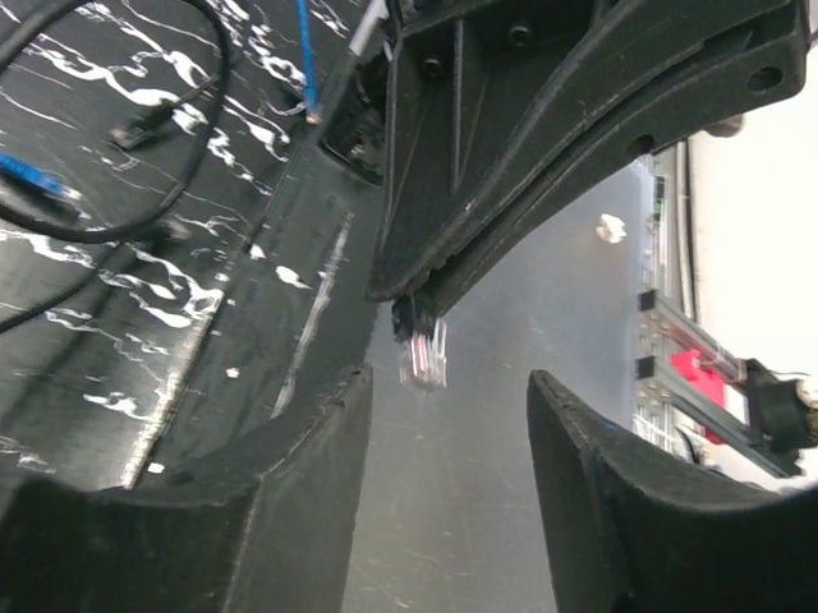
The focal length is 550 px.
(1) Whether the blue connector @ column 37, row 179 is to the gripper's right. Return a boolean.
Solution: false
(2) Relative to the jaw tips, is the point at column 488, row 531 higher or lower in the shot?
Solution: In the shot, the point at column 488, row 531 appears lower than the jaw tips.
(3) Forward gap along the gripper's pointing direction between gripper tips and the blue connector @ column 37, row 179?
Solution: It's 19.7 centimeters.
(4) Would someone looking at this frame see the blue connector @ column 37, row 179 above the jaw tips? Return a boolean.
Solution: True.
